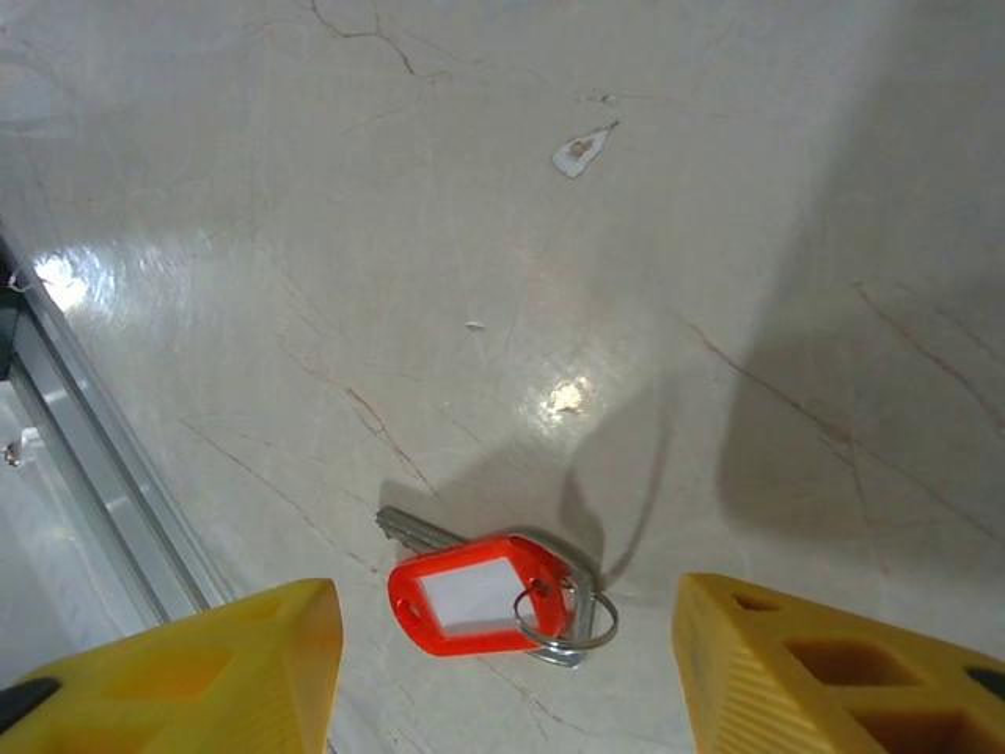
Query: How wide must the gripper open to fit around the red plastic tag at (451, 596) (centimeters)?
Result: 2.3cm
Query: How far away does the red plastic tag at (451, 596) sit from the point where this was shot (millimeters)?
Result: 128mm
